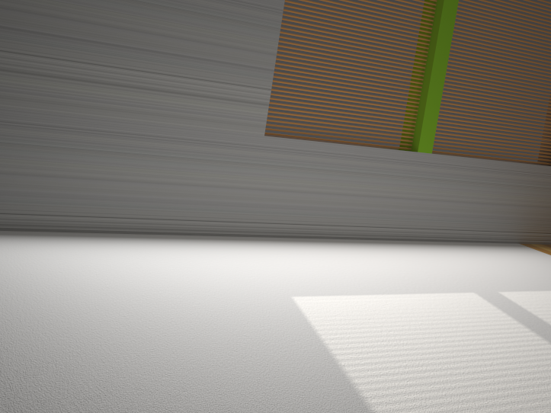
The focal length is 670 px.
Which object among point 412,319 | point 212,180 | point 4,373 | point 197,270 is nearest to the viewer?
point 4,373

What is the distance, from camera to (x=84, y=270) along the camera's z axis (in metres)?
3.23

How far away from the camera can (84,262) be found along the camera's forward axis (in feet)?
11.0

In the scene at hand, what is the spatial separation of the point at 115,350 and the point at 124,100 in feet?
5.86

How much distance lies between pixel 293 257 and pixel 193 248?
0.60m

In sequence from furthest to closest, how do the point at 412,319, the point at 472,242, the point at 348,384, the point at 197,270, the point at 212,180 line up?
the point at 472,242, the point at 212,180, the point at 197,270, the point at 412,319, the point at 348,384

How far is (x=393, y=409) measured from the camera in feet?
7.65

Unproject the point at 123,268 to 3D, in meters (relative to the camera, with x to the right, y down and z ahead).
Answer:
(-0.75, 0.30, 3.35)

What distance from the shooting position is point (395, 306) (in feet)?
11.3

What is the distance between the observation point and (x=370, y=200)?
4797 millimetres

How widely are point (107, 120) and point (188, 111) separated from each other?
49cm

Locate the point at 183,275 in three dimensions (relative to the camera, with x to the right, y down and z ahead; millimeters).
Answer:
(-460, 341, 3399)

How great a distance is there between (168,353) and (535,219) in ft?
13.4

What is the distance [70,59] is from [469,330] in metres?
2.49

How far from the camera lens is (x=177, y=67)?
3.91 m

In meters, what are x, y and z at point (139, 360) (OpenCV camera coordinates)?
(-0.47, 0.53, 2.39)

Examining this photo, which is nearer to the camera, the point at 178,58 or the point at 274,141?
the point at 178,58

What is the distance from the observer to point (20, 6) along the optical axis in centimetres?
343

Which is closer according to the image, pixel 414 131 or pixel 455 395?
pixel 455 395

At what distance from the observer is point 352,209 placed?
474 centimetres

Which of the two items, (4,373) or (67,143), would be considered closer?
(4,373)

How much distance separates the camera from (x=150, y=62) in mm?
3822

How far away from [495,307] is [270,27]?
2.10 m
